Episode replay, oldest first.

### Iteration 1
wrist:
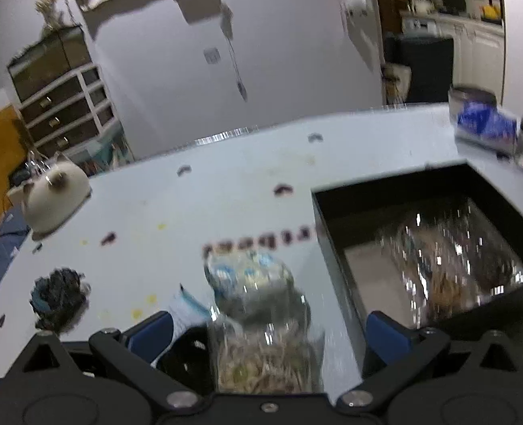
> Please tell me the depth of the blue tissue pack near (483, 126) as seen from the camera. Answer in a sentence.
The camera is 41.1 cm from the blue tissue pack near (483, 126).
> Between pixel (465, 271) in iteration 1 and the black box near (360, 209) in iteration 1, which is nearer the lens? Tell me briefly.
Closer: pixel (465, 271) in iteration 1
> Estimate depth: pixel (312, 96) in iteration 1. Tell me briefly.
Maybe 119.6 cm.

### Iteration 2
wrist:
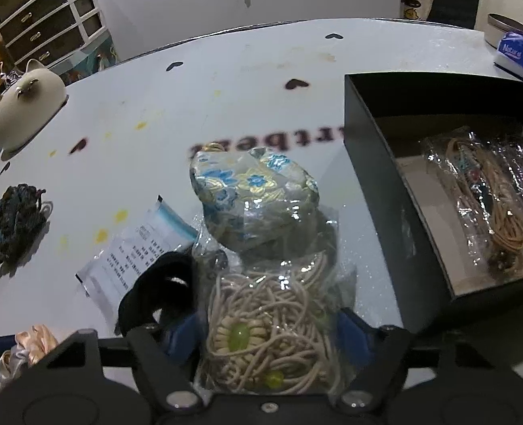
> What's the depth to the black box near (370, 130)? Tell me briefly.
17.3 cm from the camera.
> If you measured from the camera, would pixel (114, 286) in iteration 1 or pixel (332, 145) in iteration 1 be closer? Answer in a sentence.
Pixel (114, 286) in iteration 1 sits closer.
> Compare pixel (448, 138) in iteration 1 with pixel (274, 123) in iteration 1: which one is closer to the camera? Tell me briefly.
Pixel (448, 138) in iteration 1, it seems.
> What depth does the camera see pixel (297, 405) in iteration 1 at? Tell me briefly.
Looks like 5.0 cm.
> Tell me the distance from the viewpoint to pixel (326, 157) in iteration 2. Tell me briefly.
About 25.3 cm.
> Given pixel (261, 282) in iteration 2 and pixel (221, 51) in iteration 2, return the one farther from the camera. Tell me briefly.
Pixel (221, 51) in iteration 2, by depth.
